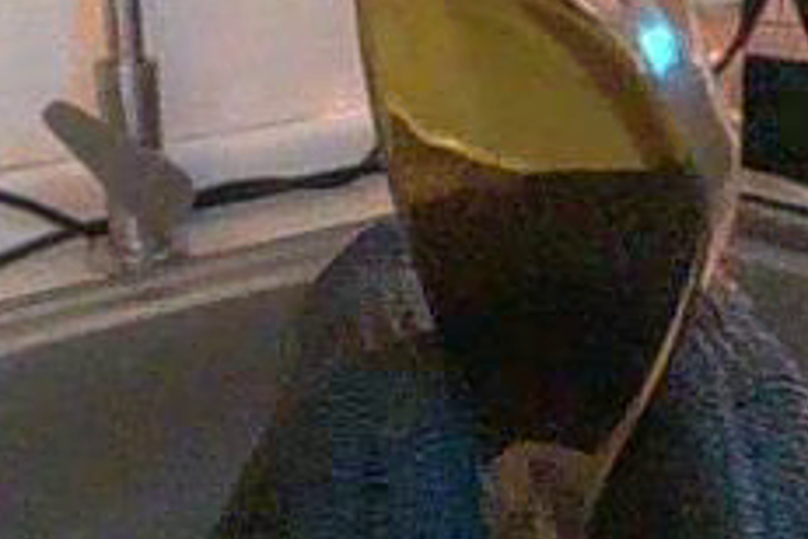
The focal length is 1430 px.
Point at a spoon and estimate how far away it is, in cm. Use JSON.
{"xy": [543, 166], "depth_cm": 7.4}
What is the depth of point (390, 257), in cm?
8.8
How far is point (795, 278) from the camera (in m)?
0.61
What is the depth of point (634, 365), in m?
0.07
